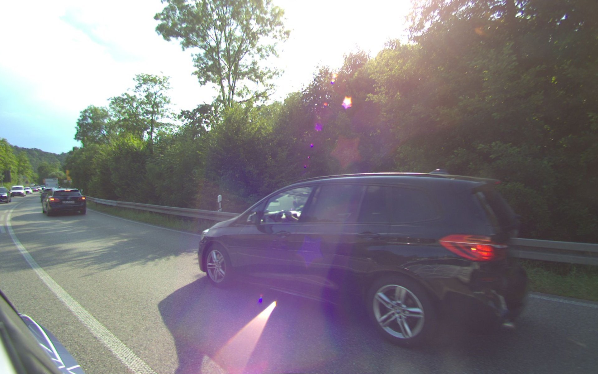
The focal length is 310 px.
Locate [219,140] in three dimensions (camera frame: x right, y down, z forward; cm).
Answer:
(-346, -204, 1432)

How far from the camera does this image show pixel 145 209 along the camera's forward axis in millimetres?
15296

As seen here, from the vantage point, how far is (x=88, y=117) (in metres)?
48.4

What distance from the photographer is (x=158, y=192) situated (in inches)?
627

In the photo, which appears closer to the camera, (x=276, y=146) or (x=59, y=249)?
(x=59, y=249)

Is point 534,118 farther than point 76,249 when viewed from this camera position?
No

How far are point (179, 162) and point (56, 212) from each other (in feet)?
22.2

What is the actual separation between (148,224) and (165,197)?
3062 millimetres

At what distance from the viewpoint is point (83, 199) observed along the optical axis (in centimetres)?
1653

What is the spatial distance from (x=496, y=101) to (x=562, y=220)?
5431 mm

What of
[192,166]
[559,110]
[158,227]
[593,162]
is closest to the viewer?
[593,162]

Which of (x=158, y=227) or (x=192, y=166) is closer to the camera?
(x=158, y=227)

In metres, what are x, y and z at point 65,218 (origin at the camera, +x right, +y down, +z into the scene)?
(-12.06, 1.65, 16.42)

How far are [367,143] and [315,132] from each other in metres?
3.08

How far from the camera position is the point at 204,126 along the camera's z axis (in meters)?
26.5

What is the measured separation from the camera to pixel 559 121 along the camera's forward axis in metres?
7.89

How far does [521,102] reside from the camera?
6547mm

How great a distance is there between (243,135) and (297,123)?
2.99 meters

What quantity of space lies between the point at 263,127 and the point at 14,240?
8.68 meters

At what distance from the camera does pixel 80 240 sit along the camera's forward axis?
923 centimetres

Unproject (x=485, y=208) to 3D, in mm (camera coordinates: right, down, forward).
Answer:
(1798, 204, 2923)

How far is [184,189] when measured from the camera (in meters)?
15.6

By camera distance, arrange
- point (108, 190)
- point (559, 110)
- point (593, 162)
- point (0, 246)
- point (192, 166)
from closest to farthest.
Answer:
point (593, 162), point (559, 110), point (0, 246), point (192, 166), point (108, 190)
